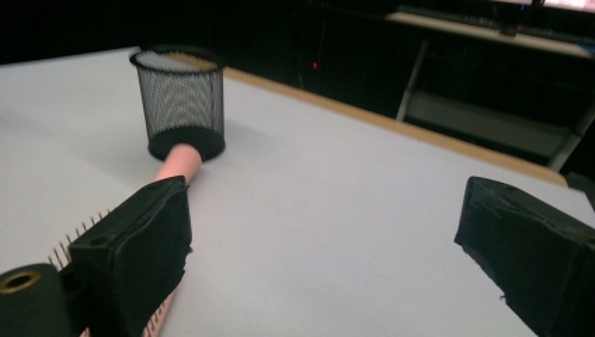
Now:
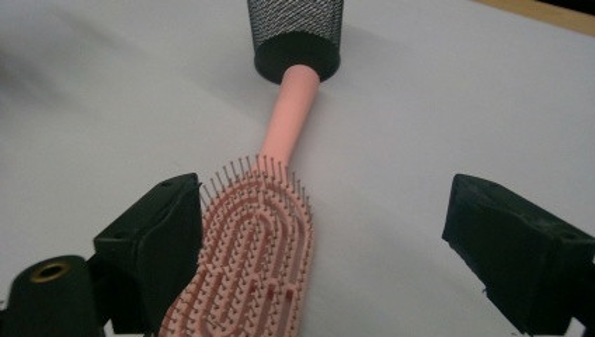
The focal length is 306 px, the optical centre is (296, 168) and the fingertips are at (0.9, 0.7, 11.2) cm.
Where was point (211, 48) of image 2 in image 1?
[108, 135]
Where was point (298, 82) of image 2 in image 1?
[180, 157]
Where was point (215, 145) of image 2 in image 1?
[92, 211]
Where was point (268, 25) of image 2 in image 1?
[160, 115]
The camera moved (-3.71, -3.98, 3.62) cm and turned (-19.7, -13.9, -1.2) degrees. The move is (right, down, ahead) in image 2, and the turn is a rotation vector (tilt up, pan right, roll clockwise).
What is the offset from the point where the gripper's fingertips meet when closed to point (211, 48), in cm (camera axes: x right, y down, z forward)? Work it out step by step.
In image 1: (108, 135)
Lens distortion: small
With the camera's turn undone = (108, 135) rotated by (19.7, 13.9, 1.2) degrees = (188, 27)
Shift in x = 188 - 211 = -23 px
Pixels from centre = 188 - 296 = -108 px
Depth = (focal length * move right - pixels from centre * move ahead) / shift = (306 * (-3.71) - (-108) * 3.62) / (-23) = (-1135.26 - (-390.96)) / (-23) = -744.3 / (-23) = 32.4 cm
Right of the camera: about -9.1 cm
Down from the camera: about -12.8 cm
From the fingertips = (right, down, depth) - fingertips = (-9.1, -12.8, 32.4) - (0.9, 0.7, 11.2) = (-10.0, -13.5, 21.2) cm
Between the fingers? no
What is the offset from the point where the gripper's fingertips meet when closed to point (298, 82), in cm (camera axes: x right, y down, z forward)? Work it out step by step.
In image 1: (180, 157)
Lens distortion: small
With the camera's turn undone = (180, 157) rotated by (19.7, 13.9, 1.2) degrees = (256, 48)
Shift in x = 256 - 298 = -42 px
Pixels from centre = 256 - 296 = -40 px
Depth = (focal length * move right - pixels from centre * move ahead) / shift = (306 * (-3.71) - (-40) * 3.62) / (-42) = (-1135.26 - (-144.8)) / (-42) = -990.46 / (-42) = 23.6 cm
Right of the camera = (x - centre x) * depth / focal length = (298 - 296) * 23.6 / 306 = 0.2 cm
Down from the camera = (y - centre y) * depth / focal length = (82 - 168) * 23.6 / 306 = -6.6 cm
From the fingertips = (right, down, depth) - fingertips = (0.2, -6.6, 23.6) - (0.9, 0.7, 11.2) = (-0.7, -7.3, 12.4) cm
Between the fingers? no
